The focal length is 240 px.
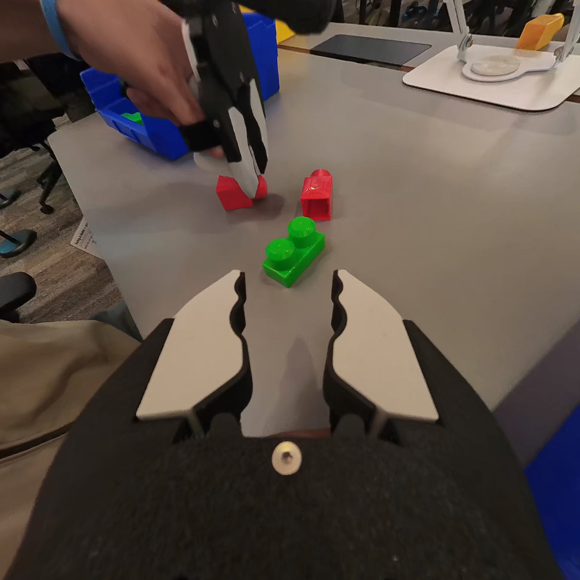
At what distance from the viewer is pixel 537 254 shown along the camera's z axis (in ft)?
0.704

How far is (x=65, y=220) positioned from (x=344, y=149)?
7.231ft

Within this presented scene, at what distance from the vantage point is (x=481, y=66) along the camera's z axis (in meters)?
0.376

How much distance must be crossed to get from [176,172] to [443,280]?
1.339ft

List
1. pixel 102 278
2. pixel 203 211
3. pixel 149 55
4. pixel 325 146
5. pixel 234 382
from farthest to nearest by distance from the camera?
pixel 102 278 > pixel 325 146 > pixel 203 211 > pixel 149 55 > pixel 234 382

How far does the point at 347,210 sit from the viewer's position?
283mm

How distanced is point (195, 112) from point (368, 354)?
0.826 ft

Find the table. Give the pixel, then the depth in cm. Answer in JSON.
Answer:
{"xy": [439, 219], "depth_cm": 25.3}

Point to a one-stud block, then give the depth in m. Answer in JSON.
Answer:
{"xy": [317, 196], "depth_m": 0.259}

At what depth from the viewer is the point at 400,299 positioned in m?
0.216

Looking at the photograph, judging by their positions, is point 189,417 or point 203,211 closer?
point 189,417

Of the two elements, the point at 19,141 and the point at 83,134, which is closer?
the point at 83,134

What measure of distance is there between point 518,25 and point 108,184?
2.486 m

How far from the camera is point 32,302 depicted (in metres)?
1.360

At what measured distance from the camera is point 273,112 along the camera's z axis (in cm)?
44.4

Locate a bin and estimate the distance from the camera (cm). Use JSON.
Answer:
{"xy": [150, 125], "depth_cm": 35.5}

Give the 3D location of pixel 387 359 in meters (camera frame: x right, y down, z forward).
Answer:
(0.030, 0.022, 0.075)

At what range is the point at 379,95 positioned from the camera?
1.340 ft

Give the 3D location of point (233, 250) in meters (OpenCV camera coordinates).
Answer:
(-0.066, -0.046, 0.282)

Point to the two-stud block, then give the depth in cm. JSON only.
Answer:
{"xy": [293, 252], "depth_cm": 22.0}

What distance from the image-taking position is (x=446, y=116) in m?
0.345
